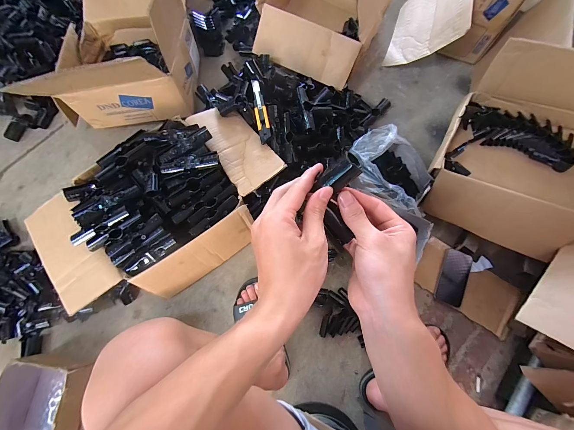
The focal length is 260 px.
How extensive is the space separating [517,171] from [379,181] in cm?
37.0

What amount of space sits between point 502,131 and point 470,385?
0.656m

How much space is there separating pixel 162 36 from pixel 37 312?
28.62 inches

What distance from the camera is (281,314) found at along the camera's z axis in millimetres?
218

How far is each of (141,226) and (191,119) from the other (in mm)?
292

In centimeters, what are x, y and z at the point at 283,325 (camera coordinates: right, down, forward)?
(-0.3, 9.4, 21.7)

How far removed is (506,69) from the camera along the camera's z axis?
24.70 inches

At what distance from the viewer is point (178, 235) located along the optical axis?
0.577 m

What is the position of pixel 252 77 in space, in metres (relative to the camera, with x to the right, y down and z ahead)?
(-0.097, -0.381, 0.708)

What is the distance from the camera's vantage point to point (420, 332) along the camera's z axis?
23.3cm

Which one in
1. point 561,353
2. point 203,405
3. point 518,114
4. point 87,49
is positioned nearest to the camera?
point 203,405

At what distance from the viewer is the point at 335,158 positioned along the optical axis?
67.1cm

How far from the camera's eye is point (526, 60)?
0.617 meters

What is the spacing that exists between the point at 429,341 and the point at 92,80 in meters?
0.821

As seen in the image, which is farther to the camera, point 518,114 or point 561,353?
point 518,114

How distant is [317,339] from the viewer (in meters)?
0.649

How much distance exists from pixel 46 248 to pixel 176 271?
0.280 meters

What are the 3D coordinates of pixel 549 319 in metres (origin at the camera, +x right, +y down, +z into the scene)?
(0.522, 0.207, 0.508)

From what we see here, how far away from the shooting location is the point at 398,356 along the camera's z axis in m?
0.239

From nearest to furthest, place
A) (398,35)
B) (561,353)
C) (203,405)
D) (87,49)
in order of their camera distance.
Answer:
1. (203,405)
2. (561,353)
3. (87,49)
4. (398,35)

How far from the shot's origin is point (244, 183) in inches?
24.46

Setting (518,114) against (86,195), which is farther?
(518,114)

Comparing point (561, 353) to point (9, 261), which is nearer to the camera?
point (561, 353)
